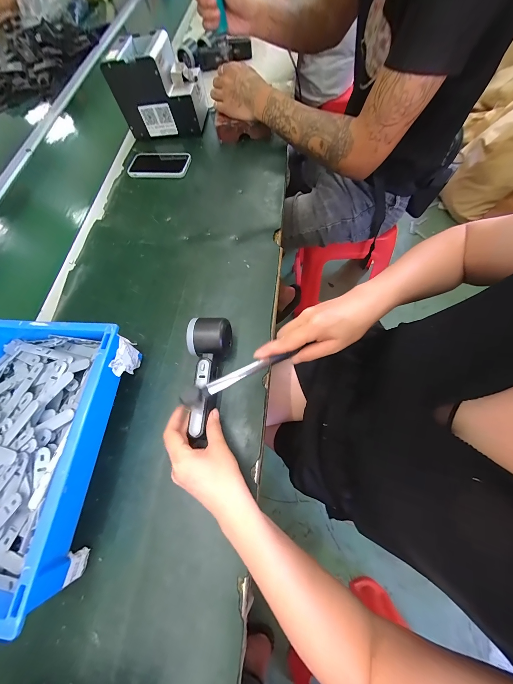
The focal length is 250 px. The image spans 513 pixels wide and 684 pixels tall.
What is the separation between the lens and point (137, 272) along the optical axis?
0.47 meters

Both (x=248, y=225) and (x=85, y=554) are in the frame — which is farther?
(x=248, y=225)

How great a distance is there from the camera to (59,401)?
0.32m

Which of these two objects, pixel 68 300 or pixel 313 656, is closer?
pixel 313 656

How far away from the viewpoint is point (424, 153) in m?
0.64

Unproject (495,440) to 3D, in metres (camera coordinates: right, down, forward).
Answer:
(0.164, 0.068, 0.170)

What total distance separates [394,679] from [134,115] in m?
0.98

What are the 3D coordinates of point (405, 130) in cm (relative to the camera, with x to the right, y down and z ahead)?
(26.1, -37.2, 43.4)

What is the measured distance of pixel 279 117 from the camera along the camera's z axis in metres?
0.49

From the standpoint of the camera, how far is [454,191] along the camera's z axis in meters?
1.19

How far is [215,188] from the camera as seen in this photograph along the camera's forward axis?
61.9 cm

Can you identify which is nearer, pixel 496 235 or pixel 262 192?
pixel 496 235

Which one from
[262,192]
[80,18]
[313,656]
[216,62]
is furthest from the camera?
[80,18]

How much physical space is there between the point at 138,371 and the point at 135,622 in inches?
11.69

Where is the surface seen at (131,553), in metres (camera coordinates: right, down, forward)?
(-0.153, 0.260, 0.303)

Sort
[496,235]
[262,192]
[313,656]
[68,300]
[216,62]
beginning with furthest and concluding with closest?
[216,62] > [262,192] > [68,300] > [496,235] > [313,656]

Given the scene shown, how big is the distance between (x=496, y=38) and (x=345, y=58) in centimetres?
77.6

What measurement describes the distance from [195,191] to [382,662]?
71.9cm

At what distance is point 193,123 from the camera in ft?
1.92

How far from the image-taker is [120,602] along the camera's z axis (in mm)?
287

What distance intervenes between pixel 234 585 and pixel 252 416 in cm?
18.2

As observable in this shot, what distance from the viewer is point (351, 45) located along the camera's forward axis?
868 millimetres

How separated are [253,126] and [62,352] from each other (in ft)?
1.97
